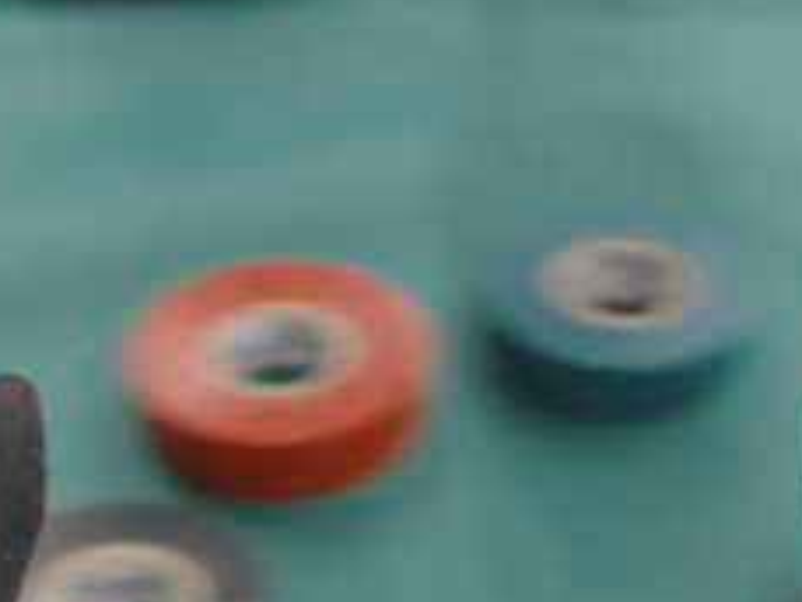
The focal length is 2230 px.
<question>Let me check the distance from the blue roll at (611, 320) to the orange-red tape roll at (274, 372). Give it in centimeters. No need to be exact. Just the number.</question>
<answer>9</answer>
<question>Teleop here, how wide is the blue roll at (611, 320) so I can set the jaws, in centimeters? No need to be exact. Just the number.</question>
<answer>7</answer>
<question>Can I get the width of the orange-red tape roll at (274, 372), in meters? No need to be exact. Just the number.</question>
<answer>0.07</answer>
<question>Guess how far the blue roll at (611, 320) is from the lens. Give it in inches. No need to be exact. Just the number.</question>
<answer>23</answer>
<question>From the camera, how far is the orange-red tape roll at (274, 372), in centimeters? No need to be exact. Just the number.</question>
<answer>57</answer>
